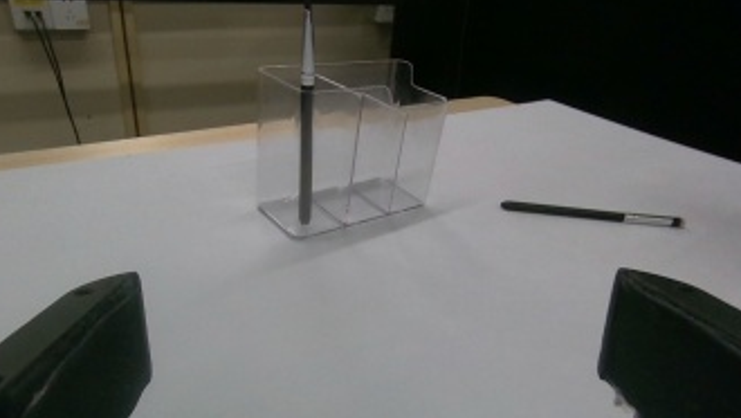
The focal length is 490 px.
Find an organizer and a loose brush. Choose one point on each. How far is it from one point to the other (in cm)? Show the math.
Organizer: at (355, 147), depth: about 30.6 cm
Loose brush: at (593, 214), depth: about 40.0 cm
Difference in the image plane: about 20.5 cm
Depth difference = 40.0 - 30.6 = 9.4 cm
Straight-line distance = sqrt(difference in the image plane^2 + depth difference^2) = sqrt(20.5^2 + 9.4^2) = 22.6 cm
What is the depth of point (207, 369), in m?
0.230
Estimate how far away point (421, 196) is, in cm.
38.5
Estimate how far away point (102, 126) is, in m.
1.418
